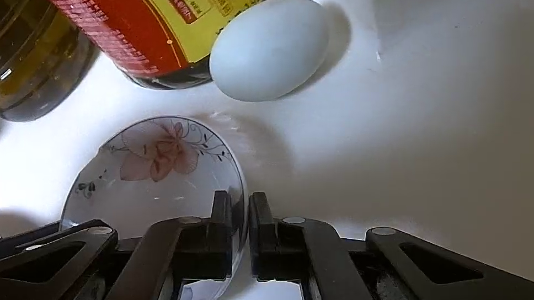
Considering only width, is the pale egg too wide to pass between fingers opened to 4cm? Return a boolean.
Answer:
True
Tell me whether the small flowered saucer seen at 163,168 needs to go down or up in the image to reach the pale egg.
Answer:
up
To put the pale egg where the small flowered saucer seen at 163,168 is, should it go right or left in the photo?
Answer:
left
